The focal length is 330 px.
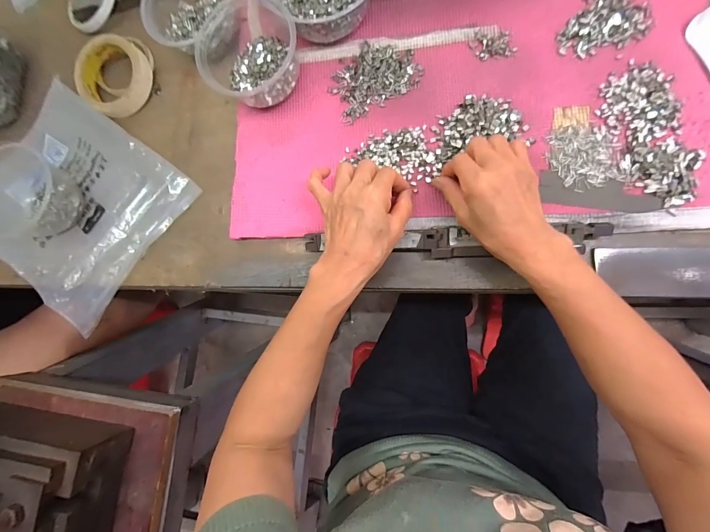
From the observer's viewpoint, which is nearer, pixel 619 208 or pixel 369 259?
pixel 369 259

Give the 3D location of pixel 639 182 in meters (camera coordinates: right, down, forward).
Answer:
(0.287, -0.085, 0.334)

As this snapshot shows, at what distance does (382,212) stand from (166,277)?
0.944 feet

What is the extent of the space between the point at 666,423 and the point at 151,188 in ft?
1.916

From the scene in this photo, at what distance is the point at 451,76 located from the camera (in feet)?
1.240

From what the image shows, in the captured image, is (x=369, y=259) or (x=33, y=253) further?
(x=33, y=253)

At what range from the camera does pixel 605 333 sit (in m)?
0.275

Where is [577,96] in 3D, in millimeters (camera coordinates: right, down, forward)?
(240, -182, 356)

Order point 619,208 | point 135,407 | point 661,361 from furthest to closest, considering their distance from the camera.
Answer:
point 135,407 > point 619,208 > point 661,361

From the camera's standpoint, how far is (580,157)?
346 millimetres

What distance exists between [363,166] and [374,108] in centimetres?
10.0

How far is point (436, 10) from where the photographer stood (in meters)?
0.392

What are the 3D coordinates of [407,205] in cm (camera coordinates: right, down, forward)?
(5.5, -6.3, 34.3)

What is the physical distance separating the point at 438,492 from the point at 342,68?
455 millimetres

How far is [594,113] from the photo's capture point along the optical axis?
35.0 centimetres

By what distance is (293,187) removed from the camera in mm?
394

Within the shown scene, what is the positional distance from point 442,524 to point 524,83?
434 millimetres

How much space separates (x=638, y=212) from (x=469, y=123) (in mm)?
193

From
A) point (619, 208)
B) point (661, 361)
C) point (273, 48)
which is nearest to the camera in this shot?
point (661, 361)

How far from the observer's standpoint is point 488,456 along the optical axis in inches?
16.21

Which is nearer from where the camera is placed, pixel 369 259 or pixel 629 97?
pixel 369 259

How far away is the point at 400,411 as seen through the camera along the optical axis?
470 millimetres

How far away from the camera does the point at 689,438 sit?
0.822 ft
